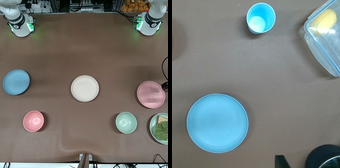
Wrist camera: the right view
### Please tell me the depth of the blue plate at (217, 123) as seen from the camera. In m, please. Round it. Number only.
0.58

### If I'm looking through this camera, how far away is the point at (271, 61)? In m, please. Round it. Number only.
0.58

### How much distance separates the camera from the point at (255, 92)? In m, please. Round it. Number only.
0.58

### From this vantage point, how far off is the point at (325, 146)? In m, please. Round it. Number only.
0.61

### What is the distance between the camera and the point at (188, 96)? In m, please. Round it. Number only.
0.56

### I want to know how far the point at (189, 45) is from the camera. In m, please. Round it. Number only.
0.55

